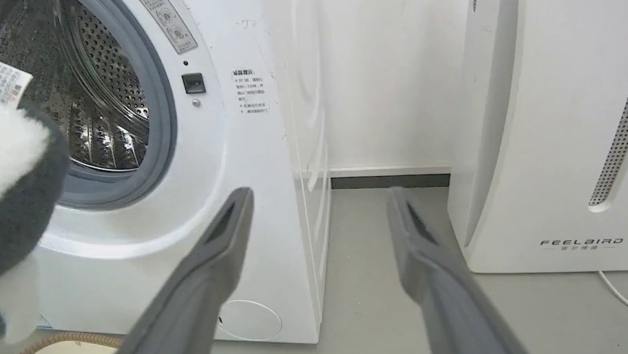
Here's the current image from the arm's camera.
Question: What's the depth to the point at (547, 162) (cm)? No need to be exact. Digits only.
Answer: 53

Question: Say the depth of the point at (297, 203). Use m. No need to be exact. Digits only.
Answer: 0.43

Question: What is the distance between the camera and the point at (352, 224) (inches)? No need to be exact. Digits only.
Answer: 35

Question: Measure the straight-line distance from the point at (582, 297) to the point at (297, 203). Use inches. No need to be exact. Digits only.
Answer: 24

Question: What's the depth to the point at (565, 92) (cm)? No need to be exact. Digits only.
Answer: 47

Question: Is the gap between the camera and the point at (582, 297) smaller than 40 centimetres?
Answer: no

